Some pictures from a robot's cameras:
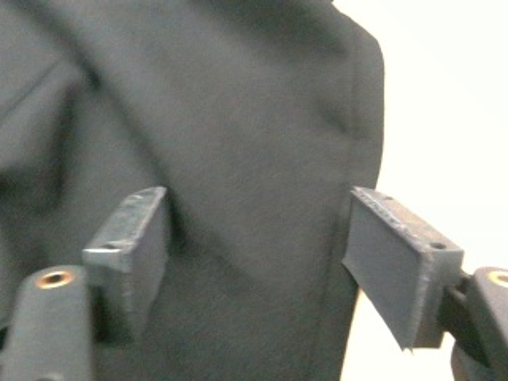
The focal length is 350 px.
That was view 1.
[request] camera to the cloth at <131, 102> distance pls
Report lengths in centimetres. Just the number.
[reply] 11.8
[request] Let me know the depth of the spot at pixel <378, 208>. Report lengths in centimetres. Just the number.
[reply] 8.7
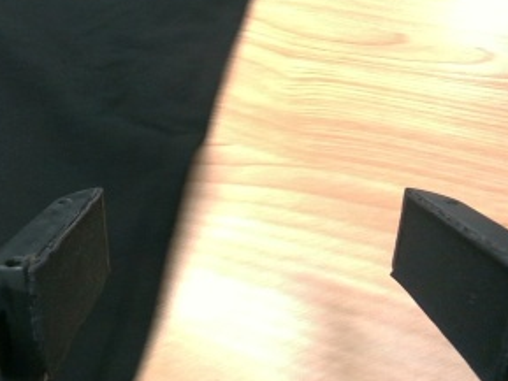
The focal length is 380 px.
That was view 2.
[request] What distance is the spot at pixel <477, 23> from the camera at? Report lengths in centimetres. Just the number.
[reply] 21.9
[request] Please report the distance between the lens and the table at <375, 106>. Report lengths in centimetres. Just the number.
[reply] 18.8
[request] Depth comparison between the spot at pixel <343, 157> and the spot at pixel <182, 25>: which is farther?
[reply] spot at pixel <182, 25>
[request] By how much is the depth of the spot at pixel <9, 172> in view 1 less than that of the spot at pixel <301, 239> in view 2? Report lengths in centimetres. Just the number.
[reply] 4.7
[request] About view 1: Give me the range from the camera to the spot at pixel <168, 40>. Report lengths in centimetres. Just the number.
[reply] 13.6
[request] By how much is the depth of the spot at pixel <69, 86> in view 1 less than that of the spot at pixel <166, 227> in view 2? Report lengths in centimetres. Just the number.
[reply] 2.7
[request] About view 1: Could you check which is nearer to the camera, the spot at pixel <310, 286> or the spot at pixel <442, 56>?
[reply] spot at pixel <310, 286>
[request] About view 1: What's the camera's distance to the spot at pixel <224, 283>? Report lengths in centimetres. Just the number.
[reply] 9.7
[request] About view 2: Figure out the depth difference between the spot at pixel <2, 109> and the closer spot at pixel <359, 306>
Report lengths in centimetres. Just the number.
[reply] 4.4
